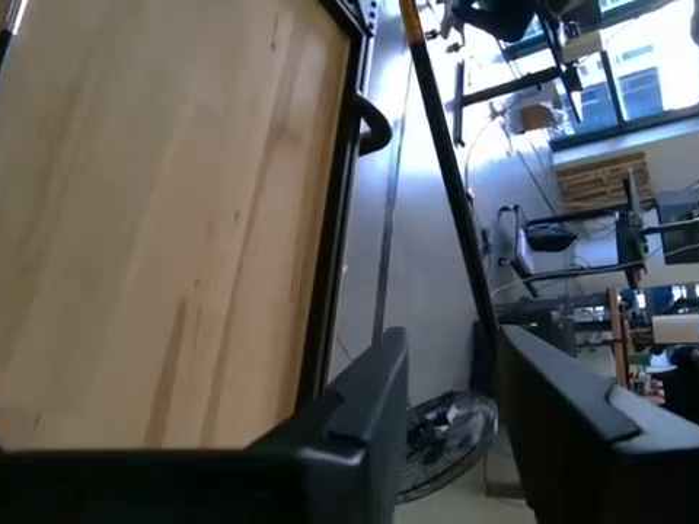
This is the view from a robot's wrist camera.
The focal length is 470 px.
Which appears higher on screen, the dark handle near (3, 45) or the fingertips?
the dark handle near (3, 45)
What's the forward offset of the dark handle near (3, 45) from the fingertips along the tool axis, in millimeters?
approx. 207mm
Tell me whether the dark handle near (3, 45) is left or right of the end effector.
left
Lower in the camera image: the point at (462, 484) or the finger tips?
the point at (462, 484)
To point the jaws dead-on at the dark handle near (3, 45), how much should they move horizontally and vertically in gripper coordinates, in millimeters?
left: 255mm / up: 78mm
